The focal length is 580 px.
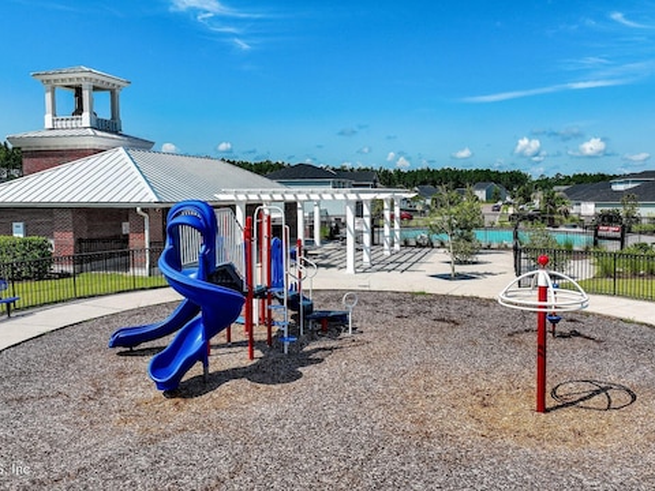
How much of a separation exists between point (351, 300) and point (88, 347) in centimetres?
758

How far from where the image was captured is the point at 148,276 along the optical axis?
22178 millimetres

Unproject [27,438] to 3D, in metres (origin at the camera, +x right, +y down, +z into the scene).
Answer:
(-3.82, 2.47, 7.54)

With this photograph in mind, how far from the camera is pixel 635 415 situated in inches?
316

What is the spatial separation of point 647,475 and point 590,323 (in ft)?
25.5

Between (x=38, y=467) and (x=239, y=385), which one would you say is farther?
(x=239, y=385)

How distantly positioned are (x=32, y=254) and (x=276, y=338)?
1377cm

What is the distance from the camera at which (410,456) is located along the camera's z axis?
6.84 metres

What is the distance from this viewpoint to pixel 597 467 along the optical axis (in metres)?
6.52

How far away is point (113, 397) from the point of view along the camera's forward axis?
9.03m

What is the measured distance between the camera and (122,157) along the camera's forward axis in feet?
90.1

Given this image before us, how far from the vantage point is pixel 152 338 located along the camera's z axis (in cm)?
1152

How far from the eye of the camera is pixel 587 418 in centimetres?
795

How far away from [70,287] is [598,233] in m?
26.7

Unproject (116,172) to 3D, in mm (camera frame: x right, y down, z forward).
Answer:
(-9116, -3158, 25474)

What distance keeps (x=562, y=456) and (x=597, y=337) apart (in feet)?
20.7

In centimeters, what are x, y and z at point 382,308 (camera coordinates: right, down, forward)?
(150, 172, 1579)

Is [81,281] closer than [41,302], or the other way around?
[41,302]

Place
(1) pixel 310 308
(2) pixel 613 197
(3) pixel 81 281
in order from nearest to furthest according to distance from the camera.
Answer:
(1) pixel 310 308 → (3) pixel 81 281 → (2) pixel 613 197

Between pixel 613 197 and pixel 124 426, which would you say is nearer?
pixel 124 426

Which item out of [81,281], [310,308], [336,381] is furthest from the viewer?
[81,281]

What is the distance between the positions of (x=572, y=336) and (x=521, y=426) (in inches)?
216

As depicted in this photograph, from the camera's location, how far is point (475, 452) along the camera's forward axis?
6.92 m
